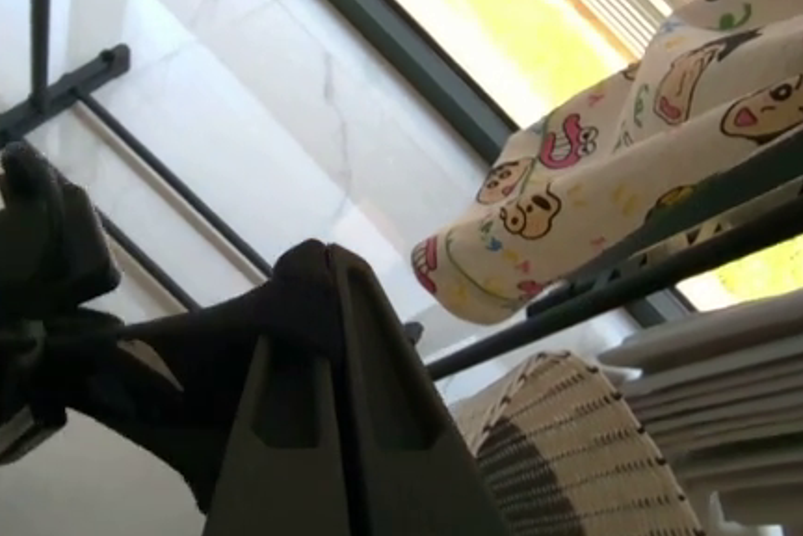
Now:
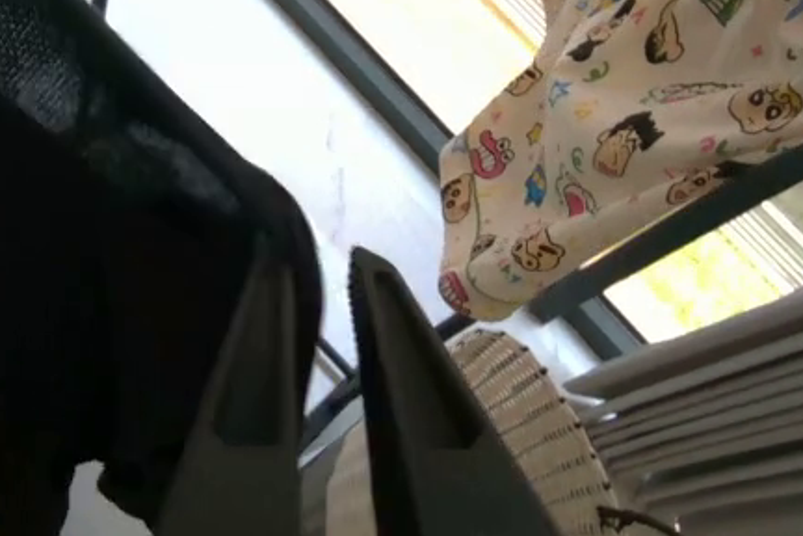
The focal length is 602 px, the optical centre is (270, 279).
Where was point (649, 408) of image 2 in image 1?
[693, 383]
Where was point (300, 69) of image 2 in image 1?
[294, 12]
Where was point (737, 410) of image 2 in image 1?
[794, 386]
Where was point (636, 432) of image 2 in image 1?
[677, 408]
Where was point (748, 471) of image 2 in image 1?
[800, 448]
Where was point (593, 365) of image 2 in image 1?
[627, 332]
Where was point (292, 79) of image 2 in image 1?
[286, 24]
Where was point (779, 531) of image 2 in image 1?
out of view
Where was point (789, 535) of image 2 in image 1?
out of view
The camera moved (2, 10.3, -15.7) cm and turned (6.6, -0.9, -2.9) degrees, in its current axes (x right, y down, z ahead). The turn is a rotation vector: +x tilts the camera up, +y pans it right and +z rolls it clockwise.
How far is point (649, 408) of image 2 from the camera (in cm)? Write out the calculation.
In image 1: (693, 383)
Lens distortion: small
With the camera's turn undone = (693, 383) rotated by (-6.6, 0.9, 2.9) degrees = (712, 481)
Parallax in y = 481 - 408 = 73 px
Pixels from centre = 481 - 279 = 202 px
Depth = (focal length * move down - pixels from centre * move ahead) / parallax = (602 * 10.3 - 202 * (-15.7)) / 73 = (6200.6 - (-3171.4)) / 73 = 9372 / 73 = 128.4 cm
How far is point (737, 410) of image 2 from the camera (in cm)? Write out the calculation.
In image 1: (794, 386)
Lens distortion: too large to triangulate
Depth by eye: about 119.0 cm
